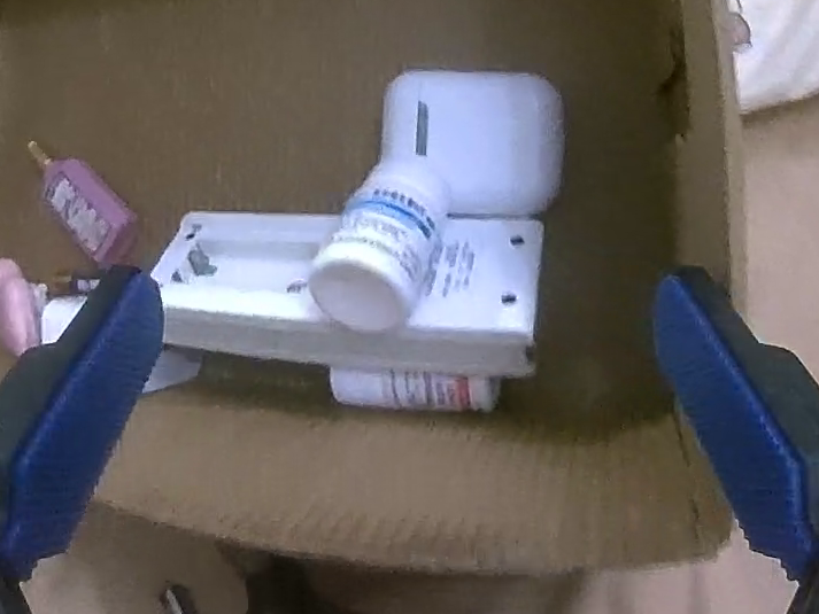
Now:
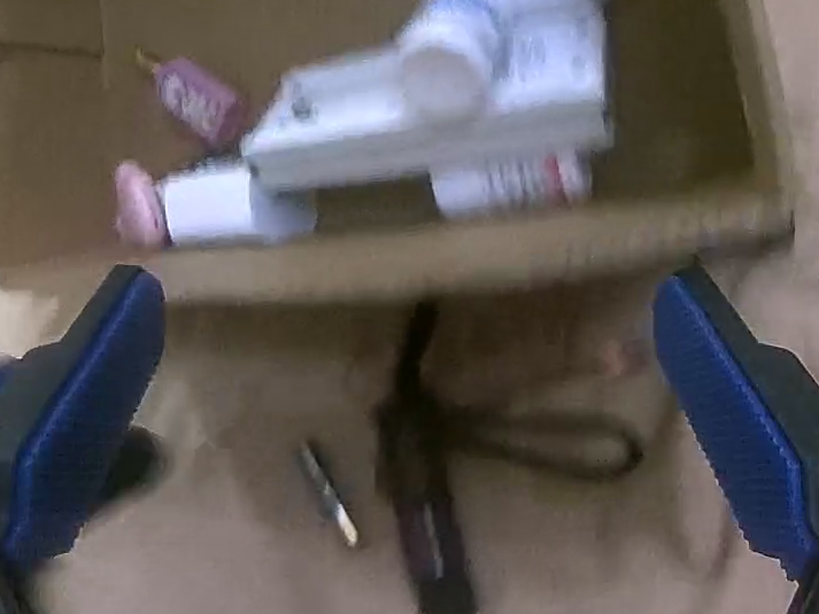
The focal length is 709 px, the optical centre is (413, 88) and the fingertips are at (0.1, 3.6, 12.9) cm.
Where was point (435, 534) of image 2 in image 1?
out of view
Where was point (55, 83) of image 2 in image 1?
out of view
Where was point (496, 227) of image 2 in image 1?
[389, 435]
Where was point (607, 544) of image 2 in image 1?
out of view
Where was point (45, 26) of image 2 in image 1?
out of view
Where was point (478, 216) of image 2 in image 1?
[373, 409]
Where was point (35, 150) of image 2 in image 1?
out of view
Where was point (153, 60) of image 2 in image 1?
[46, 154]
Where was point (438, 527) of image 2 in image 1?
out of view
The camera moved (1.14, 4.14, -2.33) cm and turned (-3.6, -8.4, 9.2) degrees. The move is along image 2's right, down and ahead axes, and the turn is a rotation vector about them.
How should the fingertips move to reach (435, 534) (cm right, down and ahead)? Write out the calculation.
Match in image 1: out of view, so can't triangulate
Depth ≈ 18.9 cm
Right of the camera ≈ 0.7 cm
Down from the camera ≈ 13.9 cm
Offset = (right, down, depth) - fingertips = (0.7, 13.9, 18.9) - (0.1, 3.6, 12.9) = (0.6, 10.3, 6.0) cm
Between the fingers? no
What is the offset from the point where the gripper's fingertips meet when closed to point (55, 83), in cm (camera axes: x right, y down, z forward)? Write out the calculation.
Match in image 1: out of view, so can't triangulate
Depth ≈ 29.7 cm
Right of the camera ≈ -16.5 cm
Down from the camera ≈ -0.2 cm
Offset = (right, down, depth) - fingertips = (-16.5, -0.2, 29.7) - (0.1, 3.6, 12.9) = (-16.6, -3.8, 16.8) cm
Between the fingers? no
